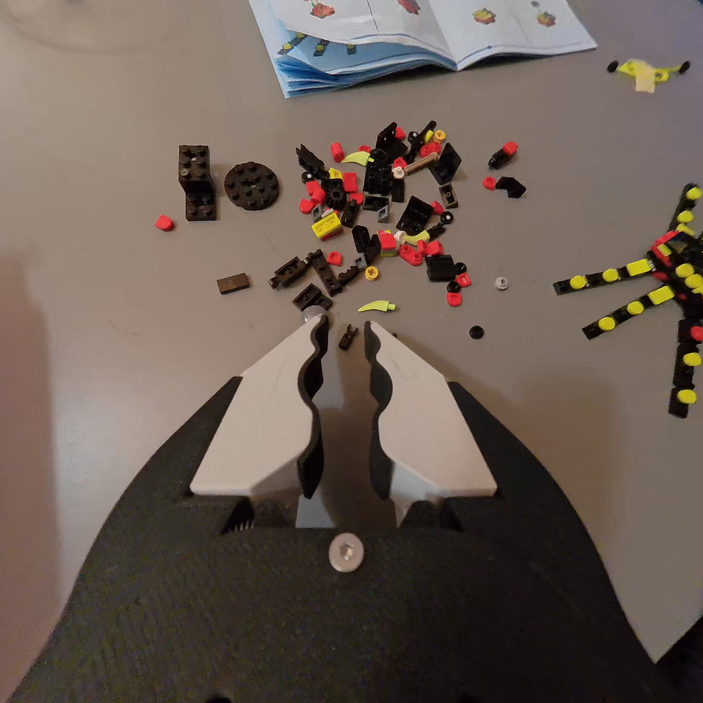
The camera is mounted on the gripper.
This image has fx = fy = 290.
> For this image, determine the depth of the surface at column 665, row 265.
0.193 m.
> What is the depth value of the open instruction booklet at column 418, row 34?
0.202 m.
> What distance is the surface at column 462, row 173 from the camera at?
0.202 m.
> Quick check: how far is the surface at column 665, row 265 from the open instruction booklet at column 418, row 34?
0.227 m.
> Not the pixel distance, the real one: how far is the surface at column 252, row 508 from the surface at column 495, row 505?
0.051 m.
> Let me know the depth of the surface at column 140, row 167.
0.177 m.
